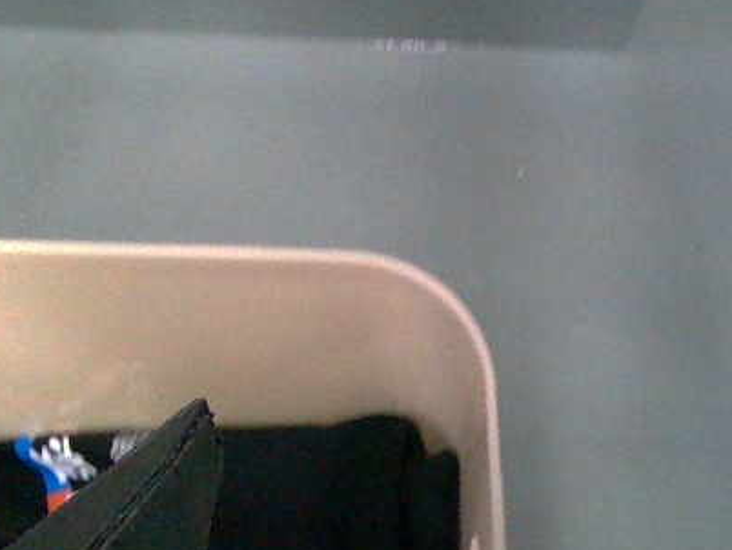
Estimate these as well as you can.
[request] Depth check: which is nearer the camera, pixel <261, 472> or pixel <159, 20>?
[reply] Pixel <261, 472>
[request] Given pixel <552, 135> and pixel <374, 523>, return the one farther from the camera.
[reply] Pixel <552, 135>
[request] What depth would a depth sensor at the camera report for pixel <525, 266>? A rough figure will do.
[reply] About 21 in
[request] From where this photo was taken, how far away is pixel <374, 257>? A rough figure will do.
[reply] About 10 in
